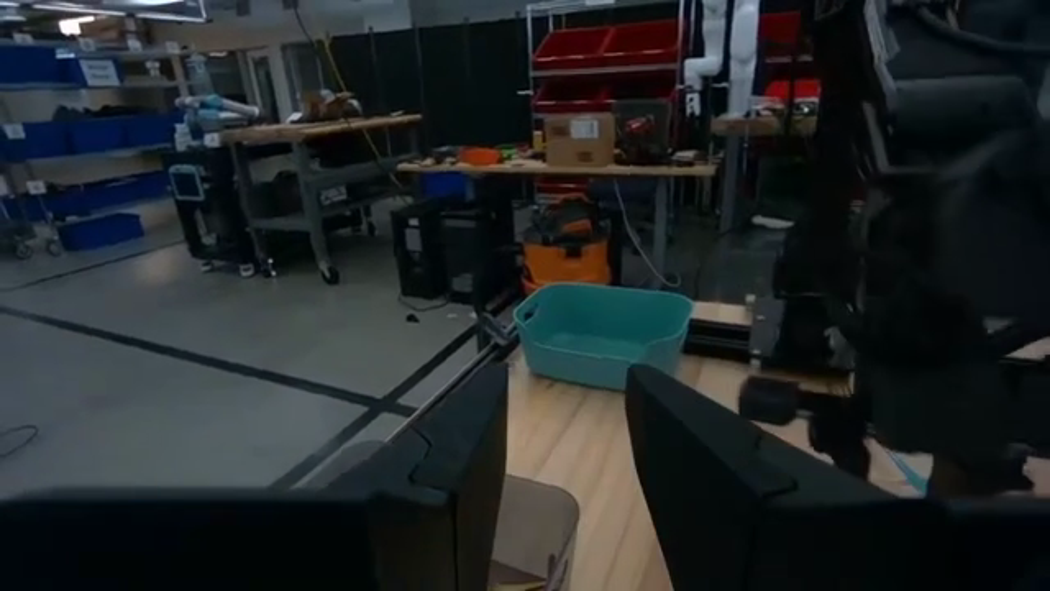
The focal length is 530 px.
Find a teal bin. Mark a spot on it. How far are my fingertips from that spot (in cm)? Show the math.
Where the fingertips would meet: pixel (577, 393), depth: about 11.0 cm
Teal bin: pixel (599, 334), depth: about 74.3 cm
Forward = object depth - fingertip depth = 74.3 - 11.0 = 63.3 cm
Right of the fingertips: about 8.9 cm
Down from the fingertips: about 2.8 cm
Straight-line distance = sqrt(forward^2 + right^2 + down^2) = sqrt(63.3^2 + 8.9^2 + 2.8^2) = 64.0 cm
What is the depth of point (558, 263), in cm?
258.7
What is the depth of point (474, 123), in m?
4.100
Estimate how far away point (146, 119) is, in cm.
457.1
